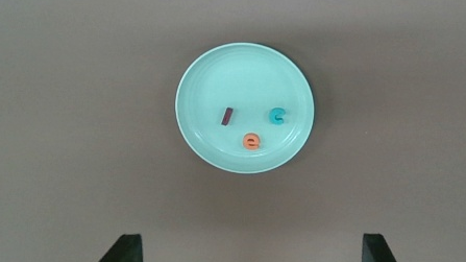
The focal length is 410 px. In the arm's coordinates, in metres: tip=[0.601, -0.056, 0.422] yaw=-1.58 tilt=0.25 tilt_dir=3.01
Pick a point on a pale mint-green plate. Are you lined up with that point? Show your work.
Pale mint-green plate: at (250, 78)
Where the gripper would land: (279, 38)
Offset right in the picture ≈ -0.042 m
Offset up in the picture ≈ -0.057 m
Picture right, in the arm's axes = (cos(yaw), sin(yaw)) = (cos(-1.58), sin(-1.58)) = (-0.009, -1.000)
Picture up, in the arm's axes = (-sin(yaw), cos(yaw)) = (1.000, -0.009)
Move = offset right * picture right + offset up * picture up = -0.042 * (-0.009, -1.000) + (-0.057) * (1.000, -0.009) = (-0.057, 0.043) m
Goal = tip + move = (0.601, -0.056) + (-0.057, 0.043) = (0.544, -0.013) m
Length of the move = sqrt((-0.057)^2 + 0.043^2) = 0.071 m
Lined up (within 0.02 m)? 0.071 >= 0.02, so no
